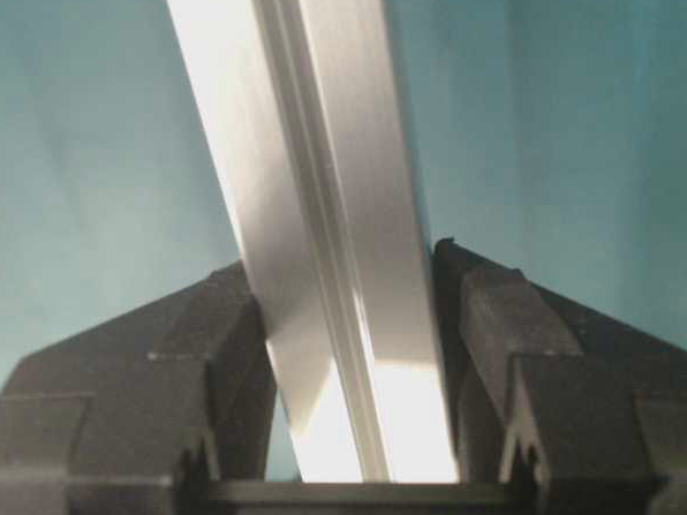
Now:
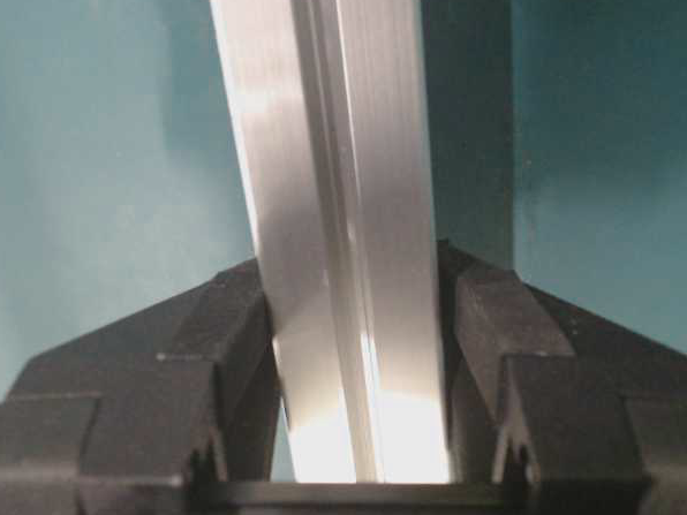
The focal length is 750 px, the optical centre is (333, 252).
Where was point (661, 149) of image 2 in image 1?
out of view
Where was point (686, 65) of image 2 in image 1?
out of view
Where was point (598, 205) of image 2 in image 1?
[485, 25]
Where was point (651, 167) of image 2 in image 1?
[509, 3]
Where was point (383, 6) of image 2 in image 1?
out of view
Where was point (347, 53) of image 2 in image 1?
out of view
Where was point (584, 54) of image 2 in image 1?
out of view
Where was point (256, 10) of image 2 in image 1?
out of view
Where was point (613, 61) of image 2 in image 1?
out of view
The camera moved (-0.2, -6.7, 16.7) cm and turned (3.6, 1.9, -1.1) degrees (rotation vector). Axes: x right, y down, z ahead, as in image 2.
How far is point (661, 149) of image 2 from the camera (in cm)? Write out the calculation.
Same point in image 1: out of view, so can't triangulate
Estimated depth ~ 16.2 cm
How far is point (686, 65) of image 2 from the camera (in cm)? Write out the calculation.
Same point in image 1: out of view, so can't triangulate
Estimated depth ~ 15.3 cm
